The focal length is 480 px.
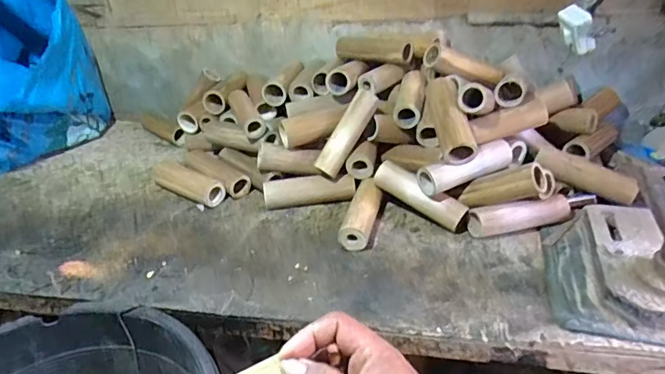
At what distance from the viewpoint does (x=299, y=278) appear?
797 millimetres

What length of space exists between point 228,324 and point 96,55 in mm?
947

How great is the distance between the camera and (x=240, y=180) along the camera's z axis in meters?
1.014

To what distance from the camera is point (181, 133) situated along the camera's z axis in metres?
1.218

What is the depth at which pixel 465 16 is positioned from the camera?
1122mm

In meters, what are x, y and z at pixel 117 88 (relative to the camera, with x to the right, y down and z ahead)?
(-0.616, -0.284, 1.388)

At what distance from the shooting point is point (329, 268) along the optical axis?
32.04 inches

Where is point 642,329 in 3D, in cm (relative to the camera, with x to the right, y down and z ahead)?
(40.6, 18.7, 63.5)

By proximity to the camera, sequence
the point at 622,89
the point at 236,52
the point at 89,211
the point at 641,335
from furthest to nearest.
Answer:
the point at 236,52 > the point at 622,89 > the point at 89,211 > the point at 641,335

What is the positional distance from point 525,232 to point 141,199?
78.0 cm

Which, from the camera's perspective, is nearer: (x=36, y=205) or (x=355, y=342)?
(x=355, y=342)

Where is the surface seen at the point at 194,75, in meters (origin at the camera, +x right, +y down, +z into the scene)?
(-0.373, -0.302, 1.305)

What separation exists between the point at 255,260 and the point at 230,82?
54.1cm

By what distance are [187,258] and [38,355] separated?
0.885ft

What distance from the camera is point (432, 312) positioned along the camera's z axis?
0.710 meters

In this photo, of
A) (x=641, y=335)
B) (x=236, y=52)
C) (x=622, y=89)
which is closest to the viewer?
(x=641, y=335)

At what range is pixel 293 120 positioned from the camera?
3.105 feet

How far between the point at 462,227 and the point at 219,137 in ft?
1.879

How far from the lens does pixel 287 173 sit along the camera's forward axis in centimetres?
101.0

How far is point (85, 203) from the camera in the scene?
1037 millimetres

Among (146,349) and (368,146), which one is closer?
(146,349)

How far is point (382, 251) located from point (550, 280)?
0.885 ft
